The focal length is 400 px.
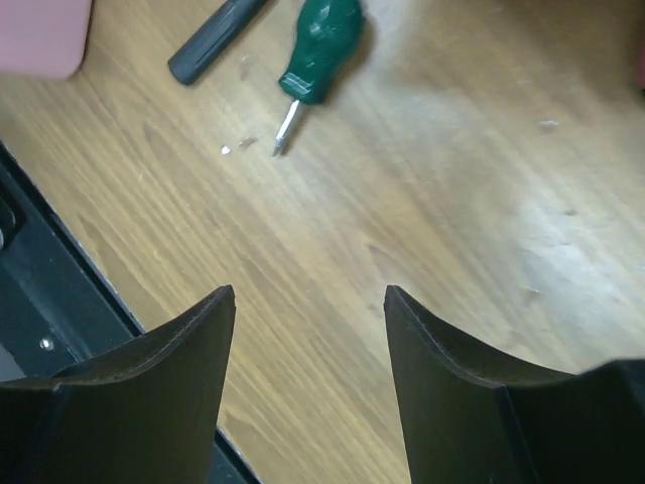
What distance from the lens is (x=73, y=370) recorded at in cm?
7.7

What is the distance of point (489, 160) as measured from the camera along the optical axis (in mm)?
216

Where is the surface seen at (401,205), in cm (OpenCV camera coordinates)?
(4.5, -2.3, 23.4)

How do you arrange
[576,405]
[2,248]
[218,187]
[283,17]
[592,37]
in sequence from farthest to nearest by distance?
[2,248] → [218,187] → [283,17] → [592,37] → [576,405]

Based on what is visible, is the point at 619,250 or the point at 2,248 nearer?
the point at 619,250

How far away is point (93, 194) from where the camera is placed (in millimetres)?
295

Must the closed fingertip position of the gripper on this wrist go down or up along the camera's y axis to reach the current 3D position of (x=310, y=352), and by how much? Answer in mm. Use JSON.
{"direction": "down", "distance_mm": 54}

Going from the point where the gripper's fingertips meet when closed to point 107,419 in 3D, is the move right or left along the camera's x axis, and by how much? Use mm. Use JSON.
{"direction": "left", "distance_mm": 28}

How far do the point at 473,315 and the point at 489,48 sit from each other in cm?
14.8

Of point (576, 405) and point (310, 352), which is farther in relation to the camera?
point (310, 352)

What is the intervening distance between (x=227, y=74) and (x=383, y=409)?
0.788ft

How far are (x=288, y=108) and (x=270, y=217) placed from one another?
69 millimetres

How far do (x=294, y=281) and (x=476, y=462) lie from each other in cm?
20.3

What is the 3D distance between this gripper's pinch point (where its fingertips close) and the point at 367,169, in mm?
112

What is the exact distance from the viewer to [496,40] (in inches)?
8.05

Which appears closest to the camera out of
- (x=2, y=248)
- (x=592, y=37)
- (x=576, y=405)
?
(x=576, y=405)

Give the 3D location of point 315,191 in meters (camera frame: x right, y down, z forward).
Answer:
(-0.006, -0.033, 0.247)

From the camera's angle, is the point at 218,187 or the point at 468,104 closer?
the point at 468,104

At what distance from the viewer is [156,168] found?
0.905ft

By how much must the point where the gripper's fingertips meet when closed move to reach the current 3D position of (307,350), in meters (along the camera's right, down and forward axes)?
(-0.006, 0.053, 0.121)

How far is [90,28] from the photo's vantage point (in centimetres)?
26.9

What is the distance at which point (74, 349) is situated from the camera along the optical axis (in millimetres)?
330

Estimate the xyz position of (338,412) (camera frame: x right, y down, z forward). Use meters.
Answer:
(0.009, 0.117, 0.273)

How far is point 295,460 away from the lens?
290mm

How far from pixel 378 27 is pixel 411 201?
9.9cm

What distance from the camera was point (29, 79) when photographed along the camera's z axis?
29.1 cm

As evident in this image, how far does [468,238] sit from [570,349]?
0.281ft
